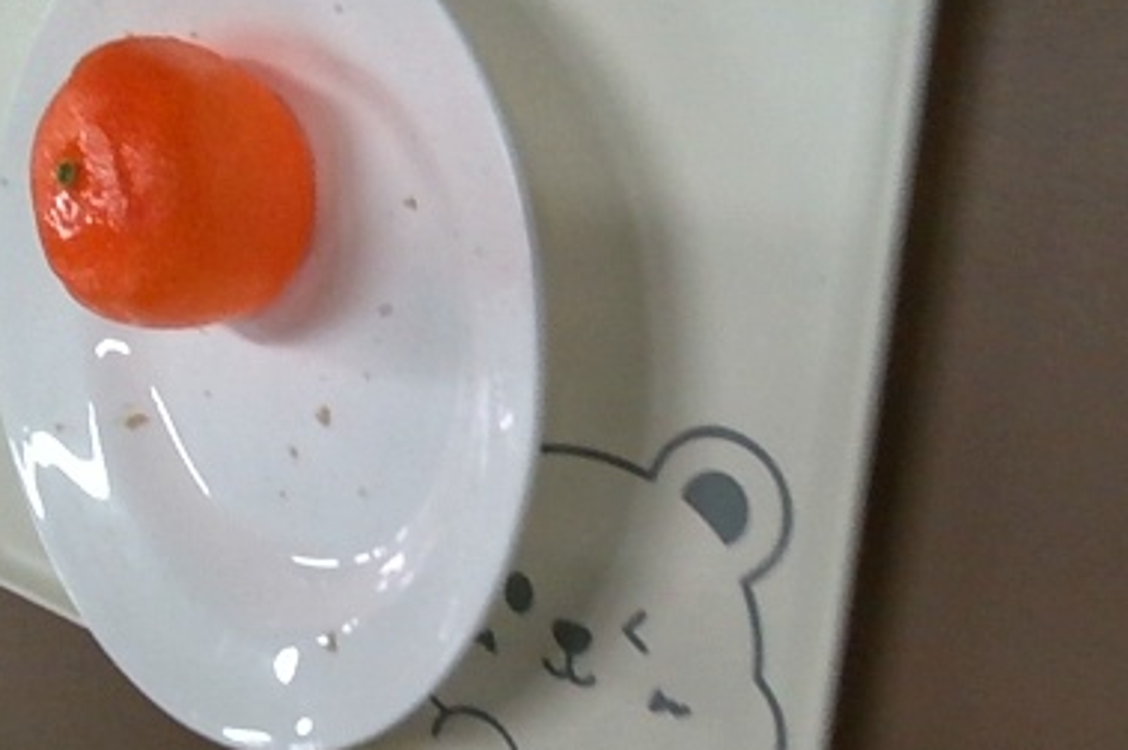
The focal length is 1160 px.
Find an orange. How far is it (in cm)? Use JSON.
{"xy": [171, 165], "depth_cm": 27.1}
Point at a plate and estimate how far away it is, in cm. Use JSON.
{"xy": [278, 498], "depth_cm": 34.5}
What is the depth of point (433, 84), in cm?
25.4
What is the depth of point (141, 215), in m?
0.27
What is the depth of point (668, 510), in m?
0.26
